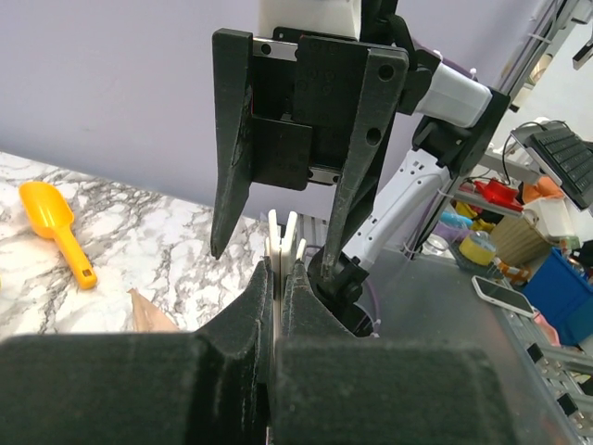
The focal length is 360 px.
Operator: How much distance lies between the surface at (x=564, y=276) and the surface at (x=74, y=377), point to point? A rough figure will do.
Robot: approx. 260 cm
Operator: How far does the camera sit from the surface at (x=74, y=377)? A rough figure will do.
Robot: approx. 3 cm
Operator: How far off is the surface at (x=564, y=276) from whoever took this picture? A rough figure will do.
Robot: approx. 209 cm
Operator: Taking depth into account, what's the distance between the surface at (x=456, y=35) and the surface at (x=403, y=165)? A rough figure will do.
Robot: approx. 30 cm
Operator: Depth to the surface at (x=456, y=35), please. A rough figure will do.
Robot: approx. 65 cm
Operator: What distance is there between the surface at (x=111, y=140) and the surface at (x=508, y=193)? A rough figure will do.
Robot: approx. 131 cm
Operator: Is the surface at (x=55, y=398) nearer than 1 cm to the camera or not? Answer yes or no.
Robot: no
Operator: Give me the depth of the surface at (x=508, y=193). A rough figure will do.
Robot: approx. 134 cm
